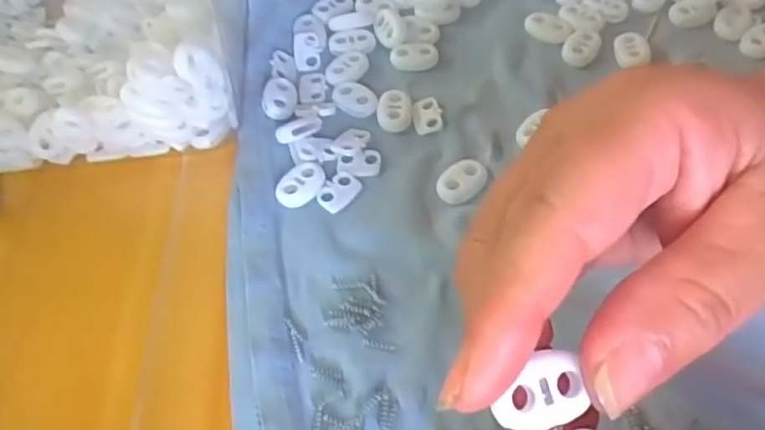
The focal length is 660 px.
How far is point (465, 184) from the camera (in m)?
0.264
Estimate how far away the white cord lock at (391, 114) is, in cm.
29.0
